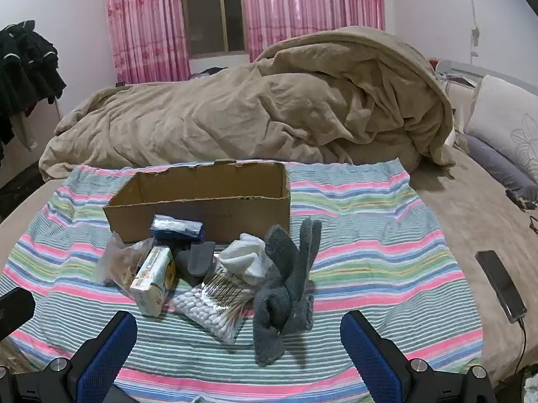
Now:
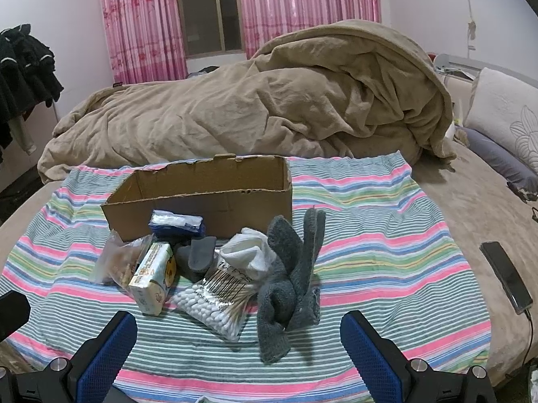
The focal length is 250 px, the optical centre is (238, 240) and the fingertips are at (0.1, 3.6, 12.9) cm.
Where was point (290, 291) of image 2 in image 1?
[285, 297]
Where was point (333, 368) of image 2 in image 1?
[326, 372]
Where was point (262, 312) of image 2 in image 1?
[258, 316]
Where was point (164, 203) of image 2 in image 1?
[165, 207]
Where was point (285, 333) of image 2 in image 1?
[279, 336]
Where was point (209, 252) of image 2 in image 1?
[208, 256]
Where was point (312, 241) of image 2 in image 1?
[307, 250]
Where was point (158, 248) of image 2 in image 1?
[158, 252]
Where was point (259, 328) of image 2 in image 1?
[254, 332]
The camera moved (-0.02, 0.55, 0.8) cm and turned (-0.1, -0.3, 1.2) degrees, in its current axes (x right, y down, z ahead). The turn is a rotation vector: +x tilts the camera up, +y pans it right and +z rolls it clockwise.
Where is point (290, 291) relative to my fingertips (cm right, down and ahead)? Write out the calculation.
Same point in image 1: (285, 297)
Lens distortion: small
With the camera's turn undone = (285, 297) rotated by (0.1, 0.3, -1.2) degrees = (288, 296)
Disparity in y = 296 - 291 = 5 px, too small to triangulate
Depth ≈ 20.3 cm
Right of the camera ≈ 4.3 cm
Down from the camera ≈ 4.3 cm
Offset = (right, down, depth) - fingertips = (4.3, 4.3, 20.3) - (0.1, 3.6, 12.9) = (4.2, 0.7, 7.4) cm
Between the fingers? no
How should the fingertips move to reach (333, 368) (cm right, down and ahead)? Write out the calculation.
Same point in image 1: (326, 372)
Lens distortion: too large to triangulate
Depth ≈ 20.2 cm
Right of the camera ≈ 9.1 cm
Down from the camera ≈ 12.2 cm
Offset = (right, down, depth) - fingertips = (9.1, 12.2, 20.2) - (0.1, 3.6, 12.9) = (9.0, 8.6, 7.3) cm
Between the fingers? no
